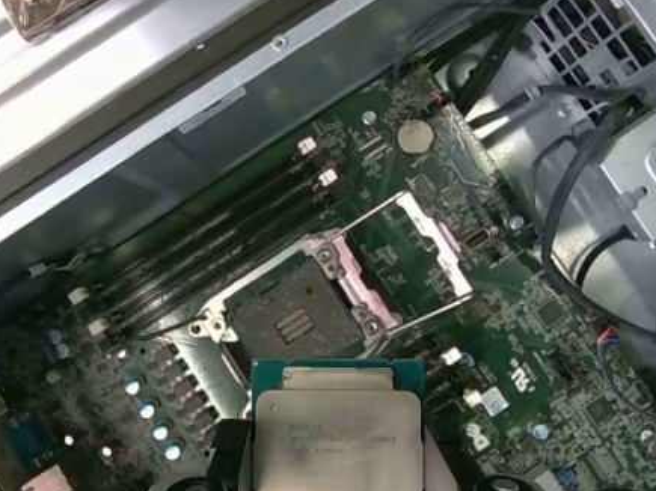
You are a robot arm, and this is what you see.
Prompt: Pick the nearer of the spot at pixel x=370, y=306 and the spot at pixel x=305, y=442.
Response: the spot at pixel x=305, y=442

Prompt: At what distance from the camera does the socket at pixel x=294, y=311 appear?
Response: about 33.1cm

Prompt: dist the socket at pixel x=294, y=311 to the spot at pixel x=610, y=395?
Response: about 17.9cm

Prompt: Say whether the spot at pixel x=610, y=395 is located less than 60cm from the camera that shot this.
Response: yes

Prompt: Measure how far the spot at pixel x=174, y=294 and the spot at pixel x=196, y=255 are from each other.
Response: about 2.5cm

